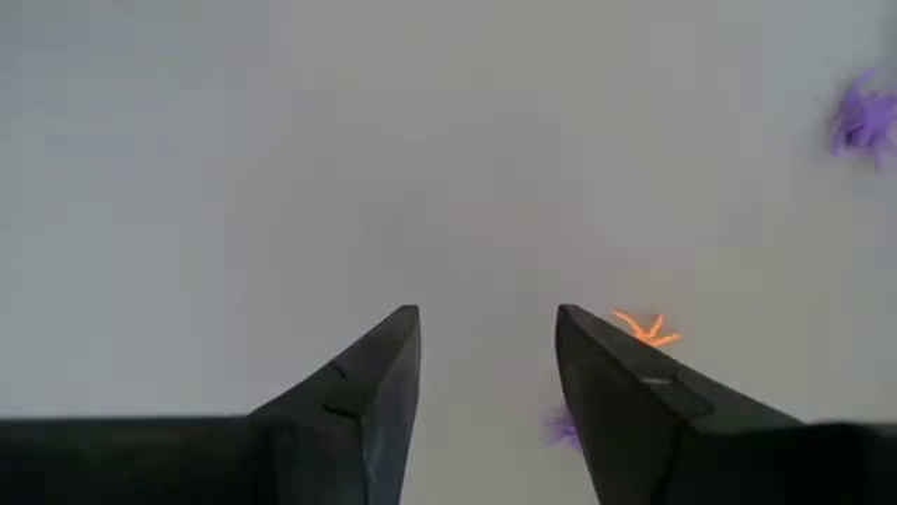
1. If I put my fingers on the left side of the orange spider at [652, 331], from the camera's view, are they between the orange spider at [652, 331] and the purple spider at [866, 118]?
no
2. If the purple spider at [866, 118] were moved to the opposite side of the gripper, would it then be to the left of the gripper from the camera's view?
yes
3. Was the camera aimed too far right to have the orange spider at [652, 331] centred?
no
